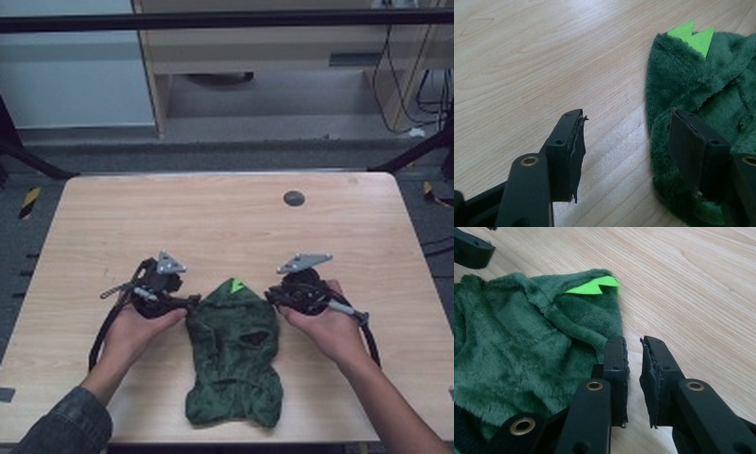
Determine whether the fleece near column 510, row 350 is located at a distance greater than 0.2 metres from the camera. No.
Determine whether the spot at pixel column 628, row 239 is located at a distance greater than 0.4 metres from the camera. No.
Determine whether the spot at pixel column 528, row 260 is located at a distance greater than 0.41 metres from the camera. No.
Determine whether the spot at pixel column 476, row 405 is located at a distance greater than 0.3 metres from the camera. No.
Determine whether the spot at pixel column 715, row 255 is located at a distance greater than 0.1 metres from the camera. Yes.
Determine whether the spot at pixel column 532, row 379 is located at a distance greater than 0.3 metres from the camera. No.
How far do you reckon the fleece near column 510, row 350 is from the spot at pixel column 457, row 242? Approx. 0.078 metres.
